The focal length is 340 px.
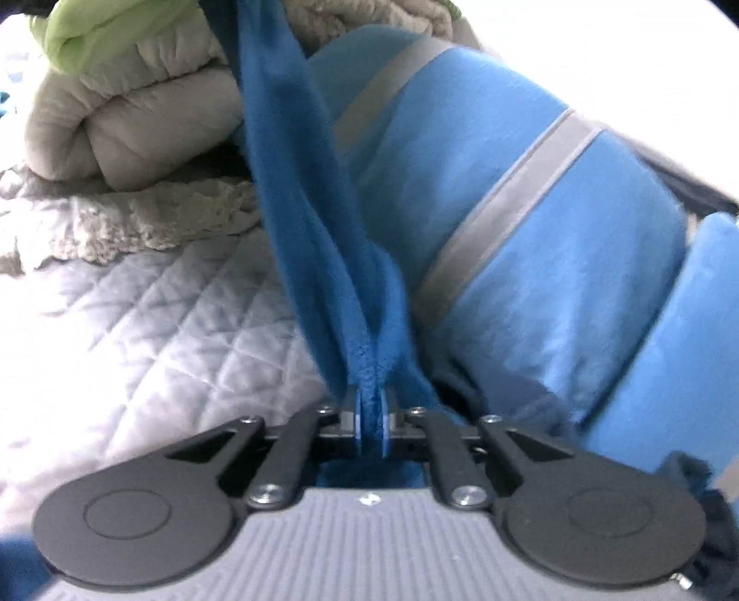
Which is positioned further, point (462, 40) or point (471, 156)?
point (462, 40)

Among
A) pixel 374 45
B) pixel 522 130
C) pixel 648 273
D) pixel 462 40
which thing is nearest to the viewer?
pixel 648 273

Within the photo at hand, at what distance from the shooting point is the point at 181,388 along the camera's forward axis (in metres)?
0.193

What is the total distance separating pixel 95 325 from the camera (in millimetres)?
191

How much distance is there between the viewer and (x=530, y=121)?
29.7cm

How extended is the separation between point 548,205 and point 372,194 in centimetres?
19.0

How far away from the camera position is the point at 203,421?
0.594 ft

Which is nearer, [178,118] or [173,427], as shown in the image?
[173,427]

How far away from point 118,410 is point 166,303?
0.115 m

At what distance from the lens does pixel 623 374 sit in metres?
0.249

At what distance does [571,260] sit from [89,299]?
41.6cm

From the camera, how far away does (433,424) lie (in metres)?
0.092

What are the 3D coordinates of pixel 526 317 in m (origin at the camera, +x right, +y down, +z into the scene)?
(0.150, 0.006, 0.294)

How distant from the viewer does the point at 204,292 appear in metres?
0.279

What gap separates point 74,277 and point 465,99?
436 millimetres

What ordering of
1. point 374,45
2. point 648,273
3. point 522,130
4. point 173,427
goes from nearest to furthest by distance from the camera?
point 173,427, point 648,273, point 522,130, point 374,45

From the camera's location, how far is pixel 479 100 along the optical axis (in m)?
0.319

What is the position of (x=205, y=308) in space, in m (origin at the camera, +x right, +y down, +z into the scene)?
(-0.135, -0.002, 0.266)

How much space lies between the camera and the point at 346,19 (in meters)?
0.393

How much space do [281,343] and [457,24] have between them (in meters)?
0.757

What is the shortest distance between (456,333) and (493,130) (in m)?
0.221

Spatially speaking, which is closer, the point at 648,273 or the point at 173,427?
the point at 173,427

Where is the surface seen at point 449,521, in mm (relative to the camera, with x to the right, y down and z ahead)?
(14, 36, 50)
